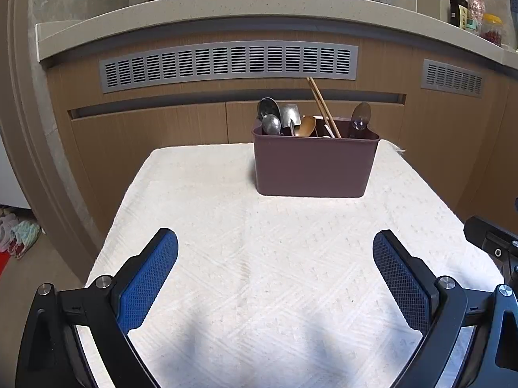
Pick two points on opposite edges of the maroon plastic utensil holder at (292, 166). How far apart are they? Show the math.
Physical size ≈ 17.6 cm
Edge pixels: (255, 157), (374, 157)
Apparent size = 374 - 255 = 119 px
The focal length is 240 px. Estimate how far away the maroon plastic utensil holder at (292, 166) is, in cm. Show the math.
Distance = focal length * physical size / apparent size = 240 * 17.6 / 119 = 35.5 cm
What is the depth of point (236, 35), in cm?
43.6
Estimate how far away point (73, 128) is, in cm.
47.7
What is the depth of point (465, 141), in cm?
61.4
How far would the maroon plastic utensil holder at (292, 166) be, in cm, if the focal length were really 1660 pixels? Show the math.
Distance = focal length * physical size / apparent size = 1660 * 17.6 / 119 = 245.5 cm
